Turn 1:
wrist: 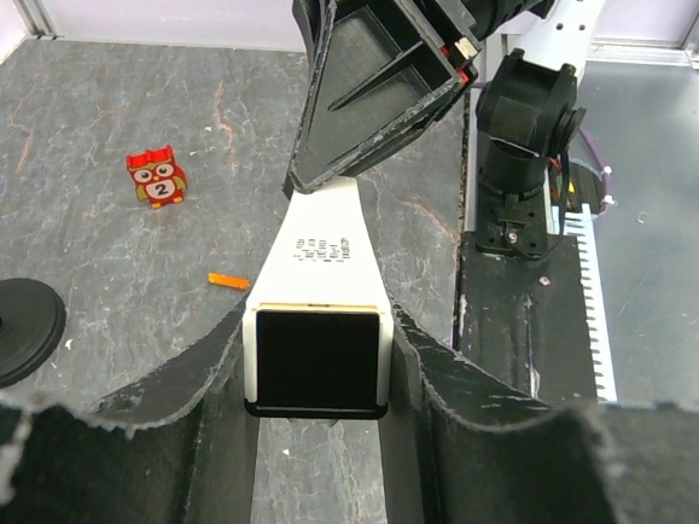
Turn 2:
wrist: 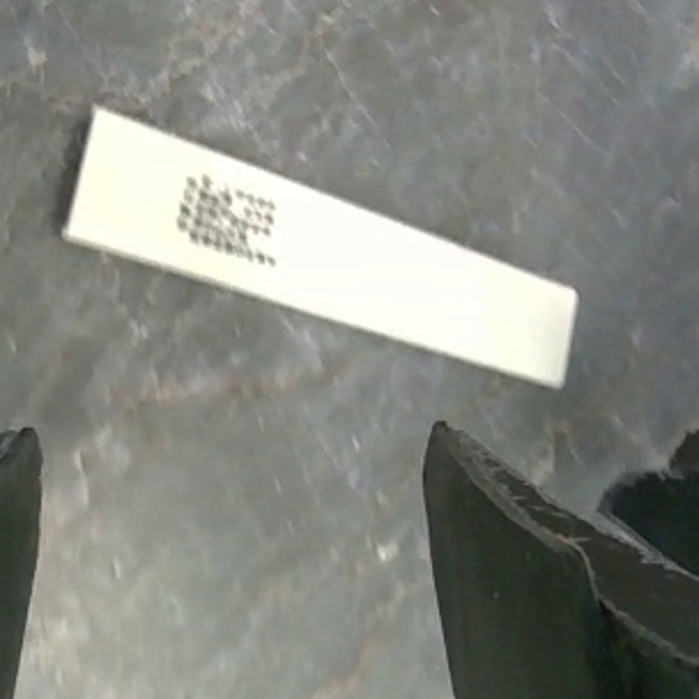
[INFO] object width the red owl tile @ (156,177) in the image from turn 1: 5.2 cm
